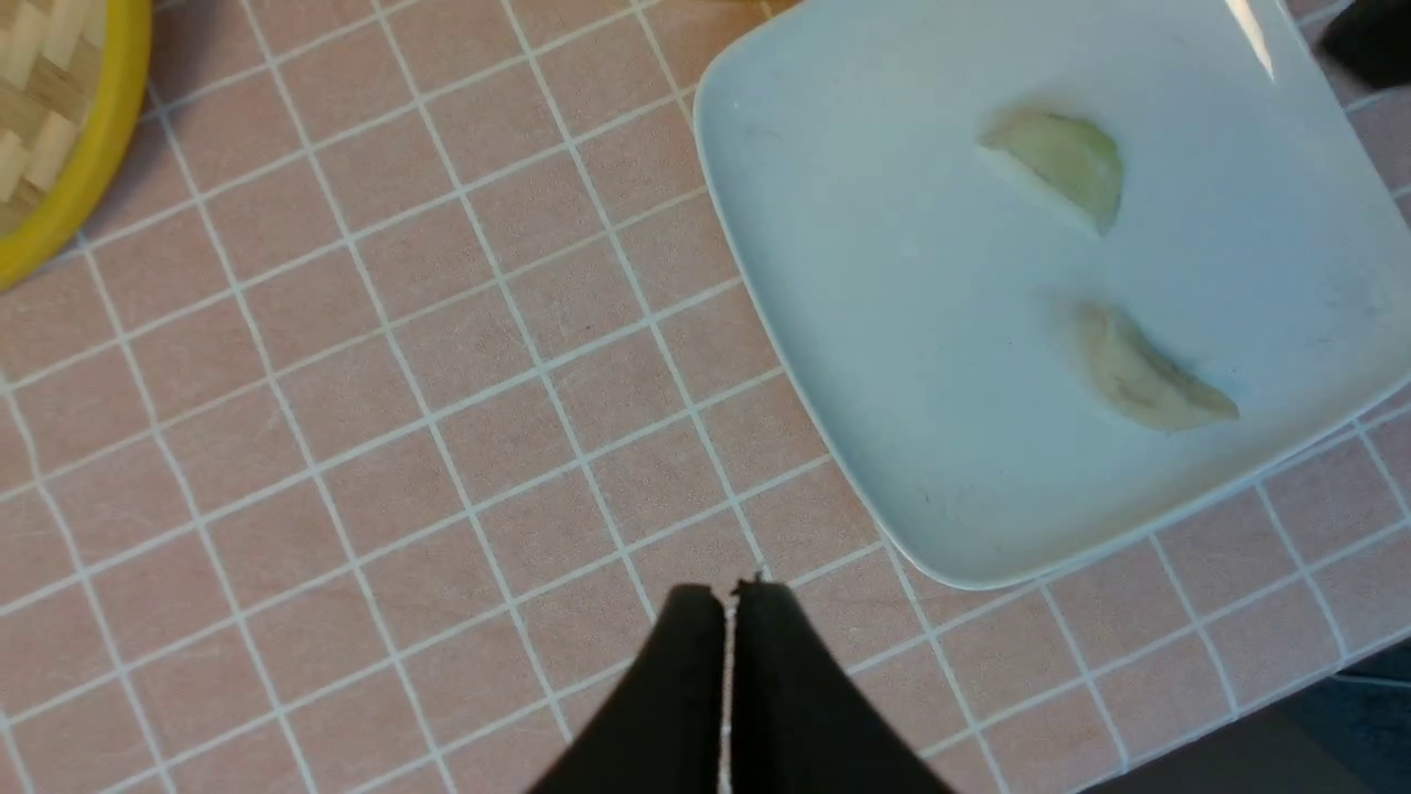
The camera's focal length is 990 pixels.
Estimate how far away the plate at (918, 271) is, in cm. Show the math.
Physical size ≈ 23.9 cm
Edges: (788, 373), (1323, 77)
Size in the image = sqrt((1323 - 788)^2 + (373 - 77)^2) = 611 px
Distance from the camera = focal length * physical size / size in the image = 990 * 23.9 / 611 = 38.7 cm
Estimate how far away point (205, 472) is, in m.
0.387
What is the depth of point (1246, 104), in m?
0.401
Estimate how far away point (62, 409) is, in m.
0.388
